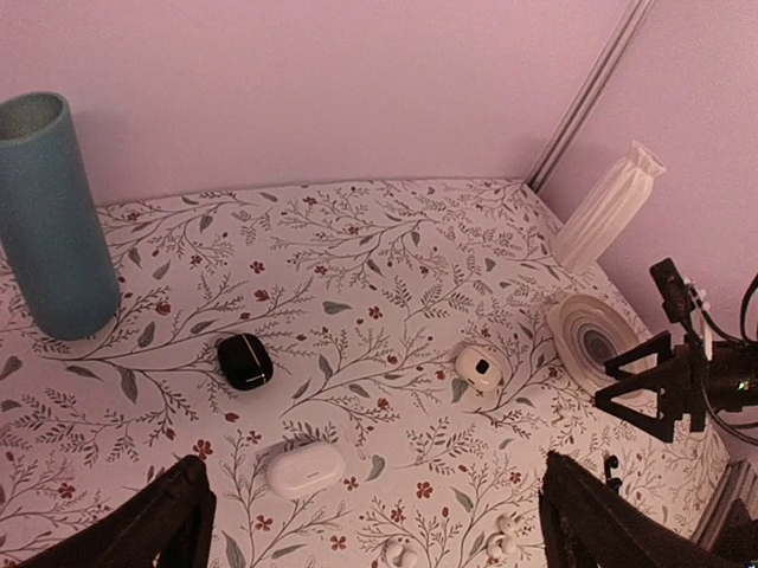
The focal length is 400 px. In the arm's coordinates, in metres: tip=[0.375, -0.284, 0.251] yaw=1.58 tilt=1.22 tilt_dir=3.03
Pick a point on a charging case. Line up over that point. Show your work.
Charging case: pixel (303, 470)
Where the gripper would land: (277, 548)
Offset right in the picture ≈ 0.012 m
Offset up in the picture ≈ 0.064 m
Picture right, in the arm's axes = (cos(yaw), sin(yaw)) = (cos(1.58), sin(1.58)) = (-0.009, 1.000)
Picture up, in the arm's axes = (-sin(yaw), cos(yaw)) = (-1.000, -0.009)
Move = offset right × picture right + offset up × picture up = 0.012 × (-0.009, 1.000) + 0.064 × (-1.000, -0.009) = (-0.064, 0.011) m
New position = tip + move = (0.375, -0.284) + (-0.064, 0.011) = (0.311, -0.273) m
Distance to move = √((-0.064)² + 0.011²) = 0.065 m
Already lined up (within 0.02 m)? 0.065 ≥ 0.02, so no
